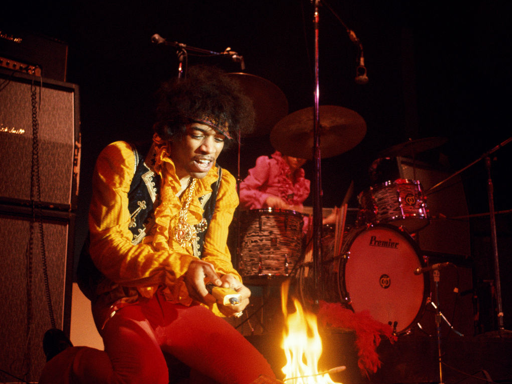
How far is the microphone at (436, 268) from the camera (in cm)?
423.6
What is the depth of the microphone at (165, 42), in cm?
457.4
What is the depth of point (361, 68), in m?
4.16
